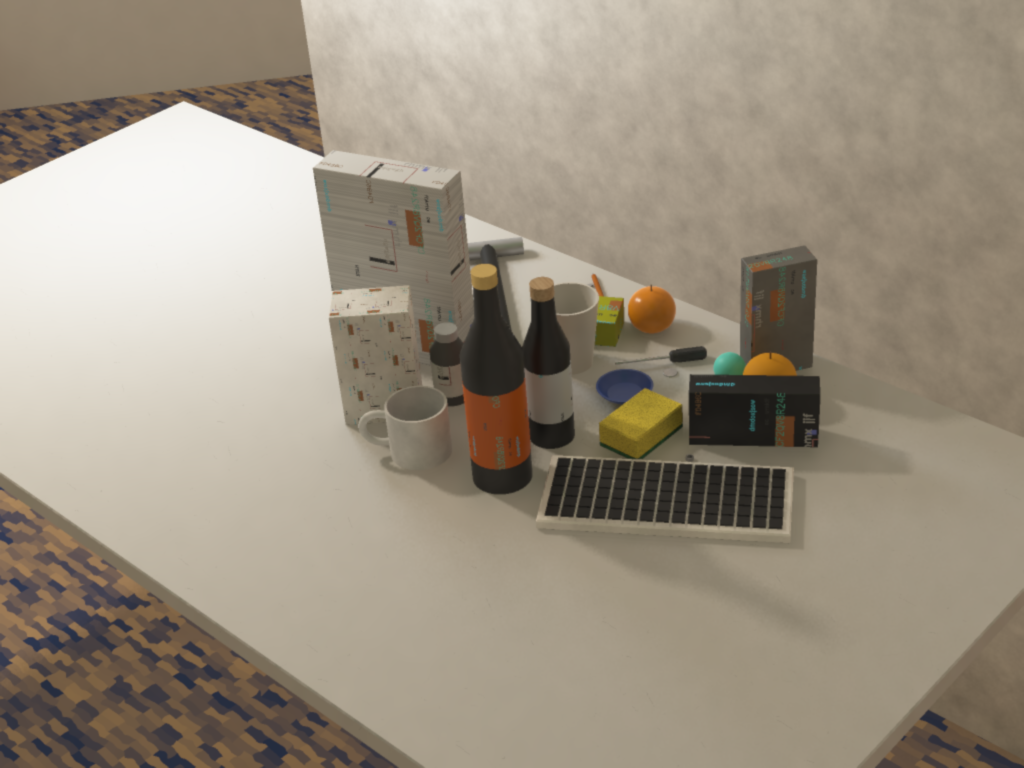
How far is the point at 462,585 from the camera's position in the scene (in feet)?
6.12

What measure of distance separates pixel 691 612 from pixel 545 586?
172mm

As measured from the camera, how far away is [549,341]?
6.498ft

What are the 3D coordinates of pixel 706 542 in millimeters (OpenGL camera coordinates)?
(229, -187, -1897)

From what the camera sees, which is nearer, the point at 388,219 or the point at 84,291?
the point at 388,219

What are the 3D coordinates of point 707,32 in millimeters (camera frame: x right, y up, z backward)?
(301, 542, -2485)

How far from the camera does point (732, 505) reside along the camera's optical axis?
1.93 m

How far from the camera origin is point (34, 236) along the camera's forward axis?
2.63 m

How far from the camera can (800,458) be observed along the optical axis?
2.01 m

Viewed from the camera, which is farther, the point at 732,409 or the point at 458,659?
the point at 732,409

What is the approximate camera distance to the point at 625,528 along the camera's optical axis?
1.91 m

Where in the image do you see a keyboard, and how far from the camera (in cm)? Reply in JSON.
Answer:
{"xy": [668, 498], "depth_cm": 194.1}

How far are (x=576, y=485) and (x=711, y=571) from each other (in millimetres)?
213

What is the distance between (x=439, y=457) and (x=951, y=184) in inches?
33.61

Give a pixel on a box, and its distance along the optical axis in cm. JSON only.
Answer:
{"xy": [754, 410], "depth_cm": 200.8}

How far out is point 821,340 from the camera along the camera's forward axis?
2.62 m

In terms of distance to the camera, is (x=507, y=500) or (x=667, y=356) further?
(x=667, y=356)

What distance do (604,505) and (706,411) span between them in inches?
7.49

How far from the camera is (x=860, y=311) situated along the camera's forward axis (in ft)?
8.32
